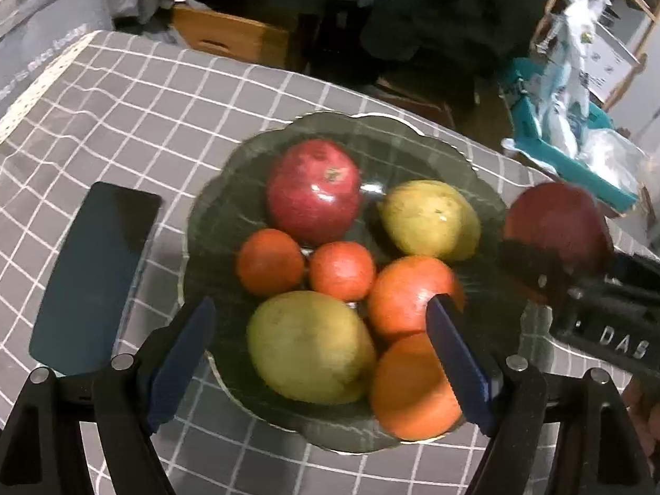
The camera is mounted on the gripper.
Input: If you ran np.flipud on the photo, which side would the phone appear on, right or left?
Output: left
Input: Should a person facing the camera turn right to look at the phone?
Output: yes
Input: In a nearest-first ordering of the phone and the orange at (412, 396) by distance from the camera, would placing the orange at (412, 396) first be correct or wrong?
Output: correct
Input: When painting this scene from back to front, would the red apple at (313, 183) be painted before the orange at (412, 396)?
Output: yes
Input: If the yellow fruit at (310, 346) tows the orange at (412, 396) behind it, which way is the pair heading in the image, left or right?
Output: left
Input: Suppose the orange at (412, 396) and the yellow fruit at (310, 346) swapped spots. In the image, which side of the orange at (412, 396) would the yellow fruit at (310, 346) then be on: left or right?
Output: right
